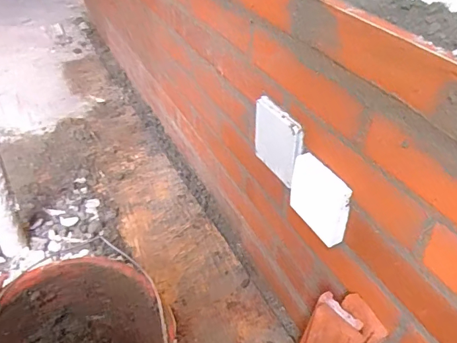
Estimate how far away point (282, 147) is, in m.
0.564
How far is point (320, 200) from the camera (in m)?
0.490
